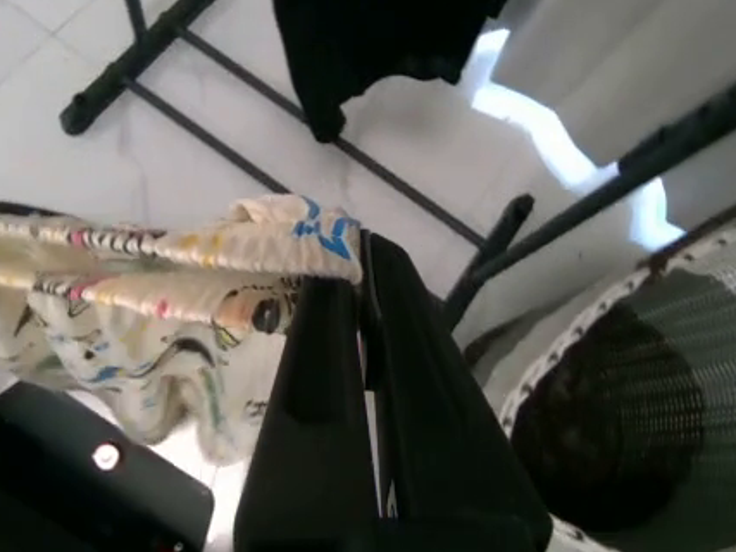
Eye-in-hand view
Estimate the distance between the camera and the point at (181, 19). In cm, please. Tell me briefly. -> About 96.3 centimeters.
Checking: how far is the point at (106, 54) from my camera right now? In cm, please. Tell me briefly. -> Looks like 93.1 centimeters.
Can you tell how far the point at (90, 457) is from the camera? In cm, please. Tell me briefly. -> 58.1 centimeters, roughly.
